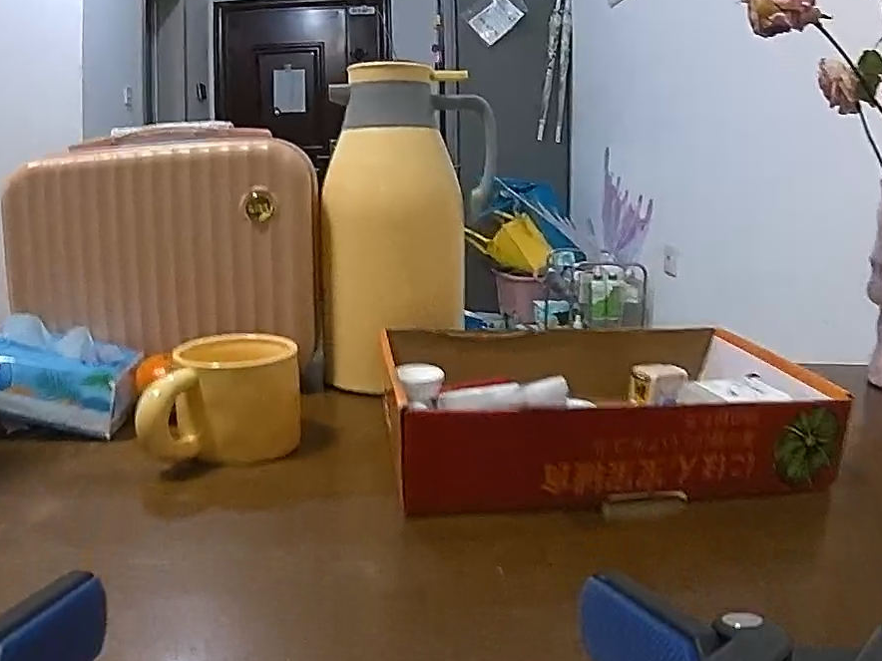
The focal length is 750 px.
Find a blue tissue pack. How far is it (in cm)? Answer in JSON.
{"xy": [51, 379], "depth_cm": 58.2}
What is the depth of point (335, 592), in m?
0.385
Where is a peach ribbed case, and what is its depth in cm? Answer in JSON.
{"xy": [159, 244], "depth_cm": 67.1}
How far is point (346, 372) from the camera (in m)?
0.718
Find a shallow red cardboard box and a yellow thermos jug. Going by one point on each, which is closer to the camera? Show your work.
Shallow red cardboard box: pixel (620, 452), depth ≈ 44.9 cm
Yellow thermos jug: pixel (393, 228), depth ≈ 67.0 cm
Comparison: 44.9 < 67.0
Answer: shallow red cardboard box
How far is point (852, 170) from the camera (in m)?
1.073
